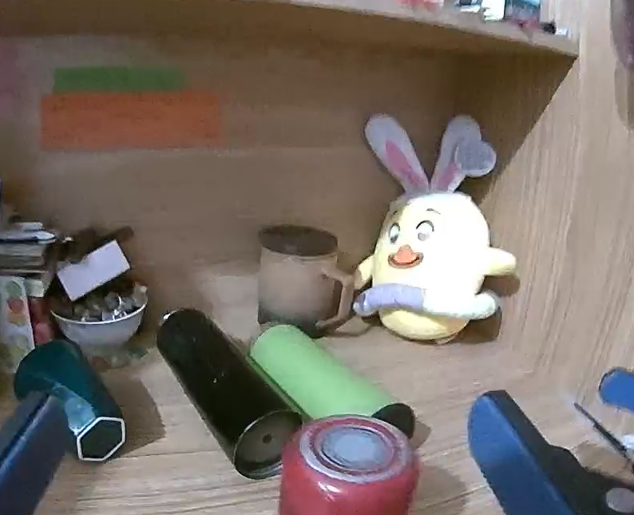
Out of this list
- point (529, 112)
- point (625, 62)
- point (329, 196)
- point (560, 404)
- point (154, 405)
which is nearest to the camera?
point (625, 62)

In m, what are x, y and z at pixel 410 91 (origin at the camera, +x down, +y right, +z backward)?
(-0.221, 0.128, -0.622)

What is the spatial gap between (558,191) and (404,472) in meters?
0.41

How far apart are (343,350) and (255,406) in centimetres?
22.8

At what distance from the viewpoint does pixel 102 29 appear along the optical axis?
1.424 ft

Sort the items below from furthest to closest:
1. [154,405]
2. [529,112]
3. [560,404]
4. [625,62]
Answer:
[529,112] → [560,404] → [154,405] → [625,62]

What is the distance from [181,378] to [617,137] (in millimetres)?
476

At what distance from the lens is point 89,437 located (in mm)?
314

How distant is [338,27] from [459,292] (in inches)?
12.12

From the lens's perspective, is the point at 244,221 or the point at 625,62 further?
the point at 244,221

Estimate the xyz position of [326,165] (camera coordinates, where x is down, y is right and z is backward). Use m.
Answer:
(-0.116, 0.012, -0.612)

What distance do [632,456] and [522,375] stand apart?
0.578 ft

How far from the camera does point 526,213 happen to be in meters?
0.54

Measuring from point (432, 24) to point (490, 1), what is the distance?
0.570 feet

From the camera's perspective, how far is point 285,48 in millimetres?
544

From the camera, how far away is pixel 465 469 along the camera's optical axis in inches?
14.53

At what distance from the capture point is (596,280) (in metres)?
0.45

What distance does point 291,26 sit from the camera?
44.4cm

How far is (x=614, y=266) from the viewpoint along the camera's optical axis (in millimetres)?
426

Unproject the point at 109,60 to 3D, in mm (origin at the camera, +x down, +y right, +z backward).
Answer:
(-219, -224, -473)

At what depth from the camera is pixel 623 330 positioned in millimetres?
415

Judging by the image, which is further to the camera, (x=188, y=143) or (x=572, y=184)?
(x=188, y=143)

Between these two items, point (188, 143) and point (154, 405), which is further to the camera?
point (188, 143)
